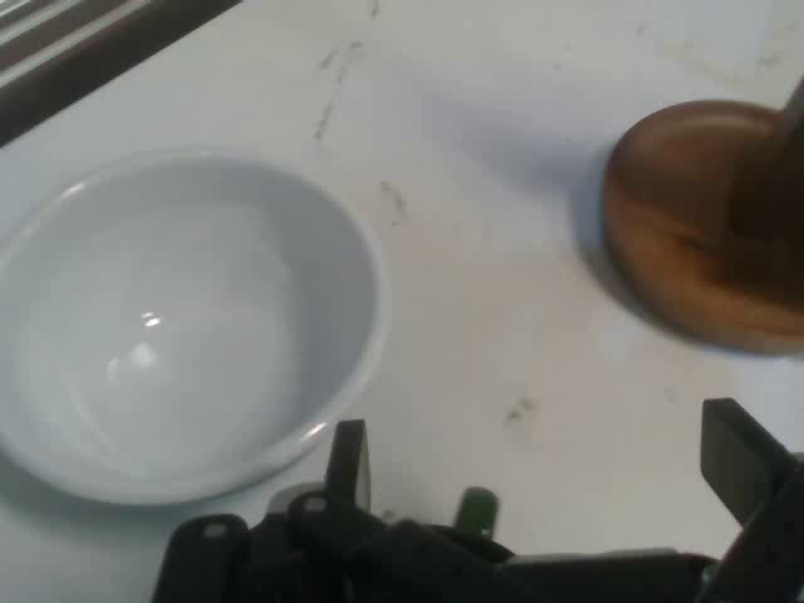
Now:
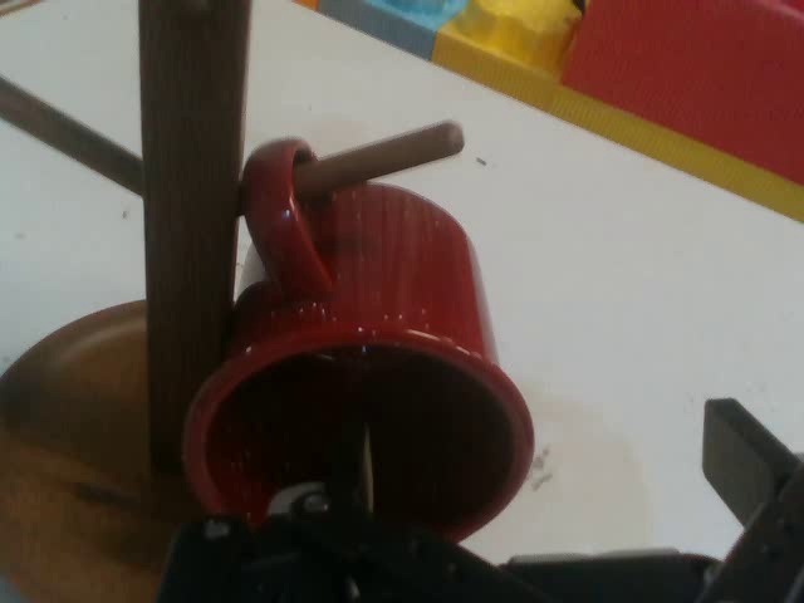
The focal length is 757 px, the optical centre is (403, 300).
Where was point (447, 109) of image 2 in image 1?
out of view
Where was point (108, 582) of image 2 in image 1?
[720, 302]
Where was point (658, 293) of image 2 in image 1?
out of view
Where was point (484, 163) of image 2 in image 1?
out of view
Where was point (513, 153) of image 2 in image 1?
out of view
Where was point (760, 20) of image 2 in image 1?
out of view
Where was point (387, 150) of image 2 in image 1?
out of view
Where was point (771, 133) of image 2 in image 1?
out of view
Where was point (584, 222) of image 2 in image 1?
out of view
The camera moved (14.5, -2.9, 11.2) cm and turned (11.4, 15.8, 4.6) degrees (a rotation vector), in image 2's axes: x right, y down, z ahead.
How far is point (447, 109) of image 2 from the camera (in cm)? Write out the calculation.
Same point in image 1: out of view, so can't triangulate
Depth ≈ 54.3 cm
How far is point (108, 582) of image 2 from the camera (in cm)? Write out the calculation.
Same point in image 1: (720, 302)
Lens distortion: small
Corrected for the turn = (720, 302) rotated by (-11.4, -15.8, -4.6) degrees = (503, 434)
Shift in x = 503 - 108 = 395 px
Pixels from centre = 503 - 403 = 100 px
Depth = (focal length · move right - pixels from centre · move ahead) / shift = (757 · 14.5 - 100 · 11.2) / 395 = (10976.5 - 1120) / 395 = 9856.5 / 395 = 25.0 cm
